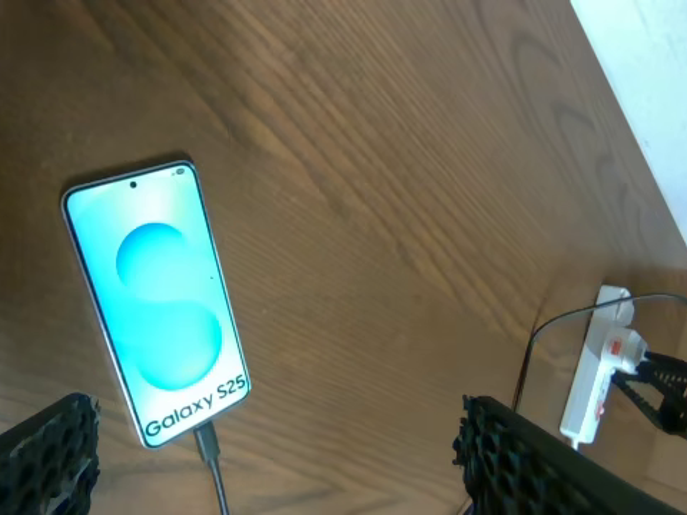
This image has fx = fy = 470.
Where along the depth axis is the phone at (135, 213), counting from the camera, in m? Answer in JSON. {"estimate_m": 0.230}
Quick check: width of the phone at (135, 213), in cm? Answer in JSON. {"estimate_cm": 6.8}
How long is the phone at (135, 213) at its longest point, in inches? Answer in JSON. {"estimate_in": 5.7}
